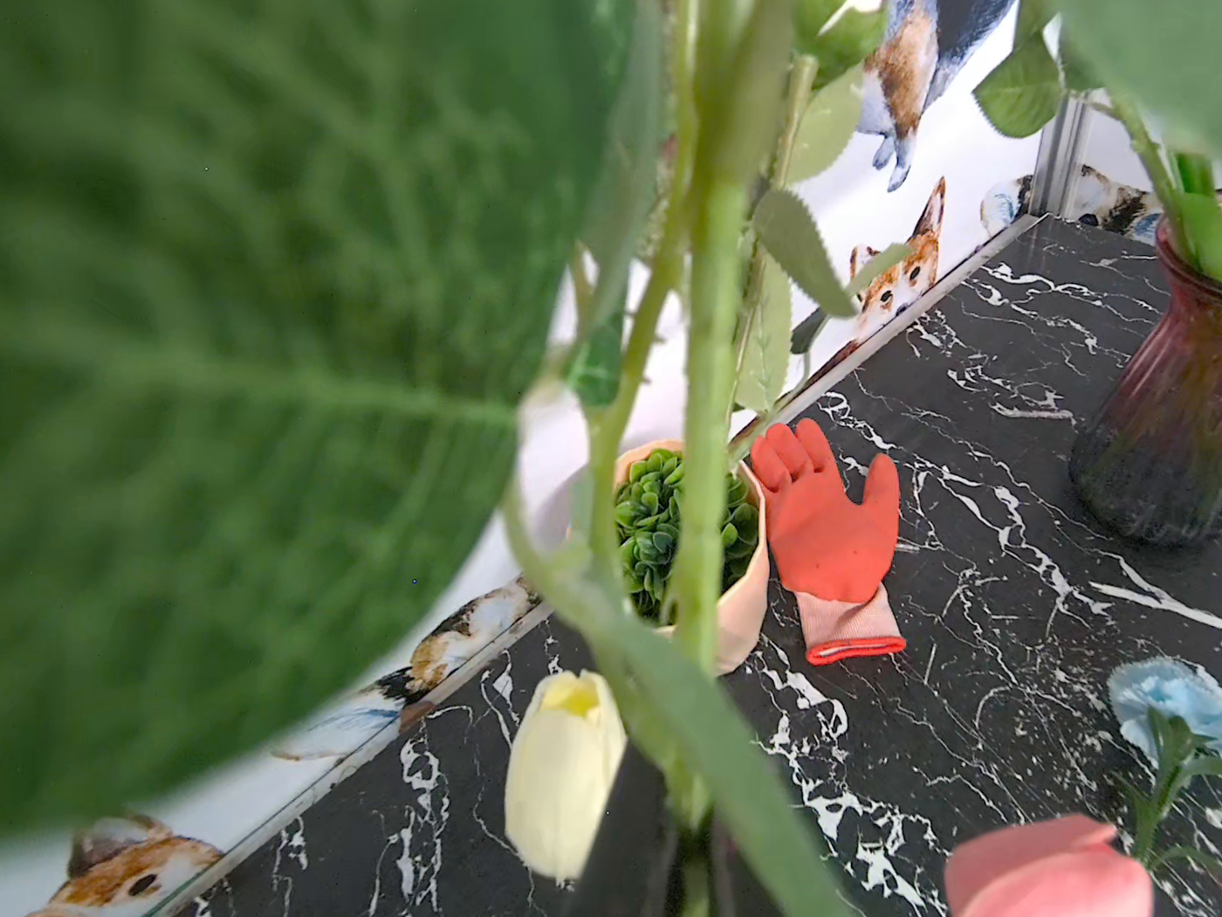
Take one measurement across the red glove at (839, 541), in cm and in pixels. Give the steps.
Real size ≈ 19.4 cm
Edge pixels: (814, 421), (864, 655)
Size in pixels = √((864 - 814)² + (655 - 421)²) = 239 px
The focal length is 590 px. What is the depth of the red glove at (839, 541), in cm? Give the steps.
Distance = focal length · real size / size in pixels = 590 · 19.4 / 239 = 47.9 cm
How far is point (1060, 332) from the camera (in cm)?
57.1
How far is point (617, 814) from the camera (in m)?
0.066
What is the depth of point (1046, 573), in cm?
42.6
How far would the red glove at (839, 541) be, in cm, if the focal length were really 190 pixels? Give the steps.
Distance = focal length · real size / size in pixels = 190 · 19.4 / 239 = 15.4 cm
